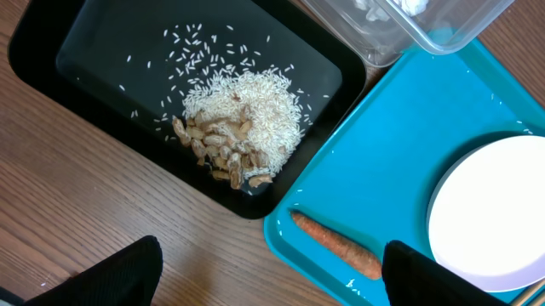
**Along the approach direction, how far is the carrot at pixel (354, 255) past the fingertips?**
6.0 inches

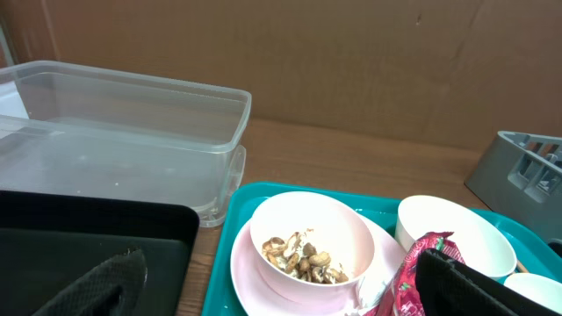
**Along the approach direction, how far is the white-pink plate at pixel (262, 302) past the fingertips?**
3.6 inches

